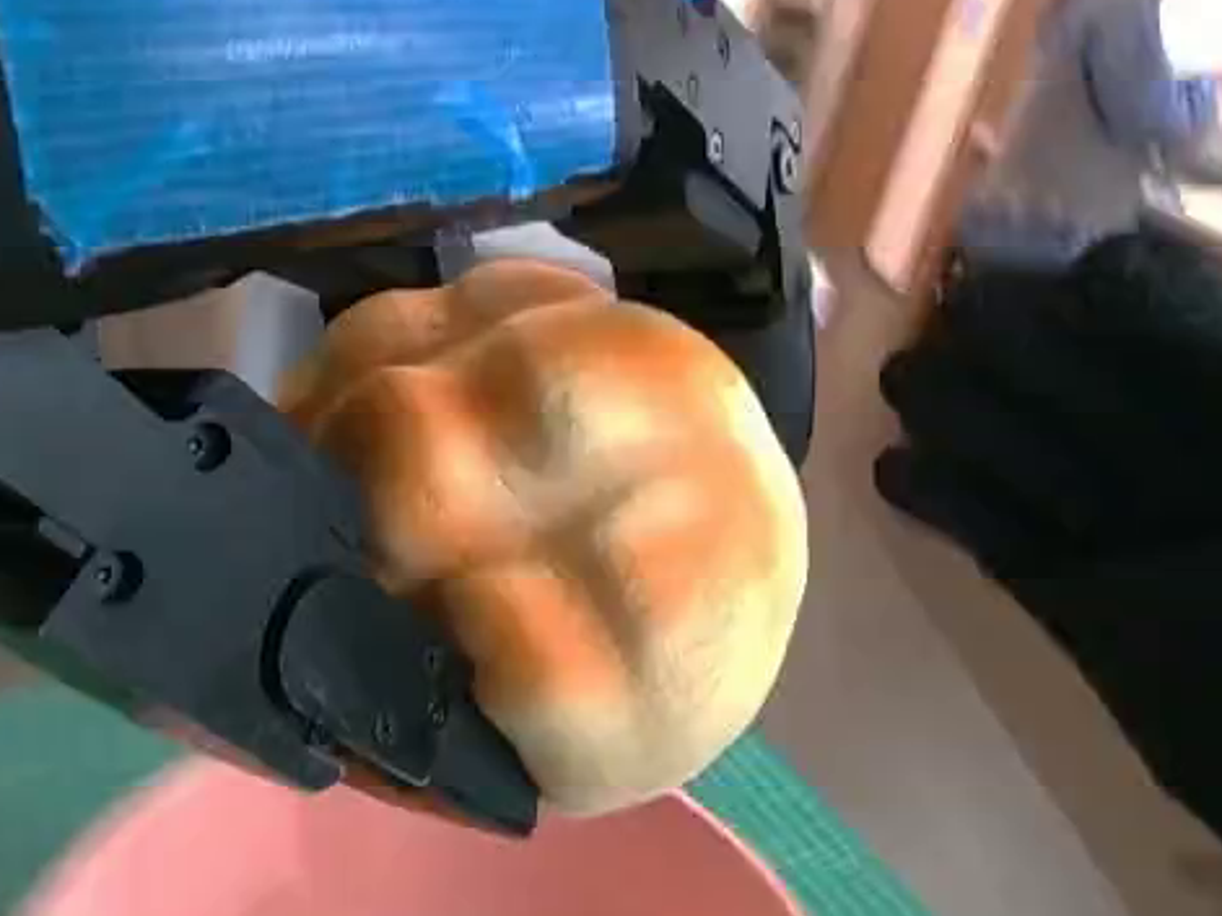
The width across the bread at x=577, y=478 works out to 4.4 cm.
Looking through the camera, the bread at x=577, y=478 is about 10.7 cm away.
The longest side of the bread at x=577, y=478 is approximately 6.5 cm.
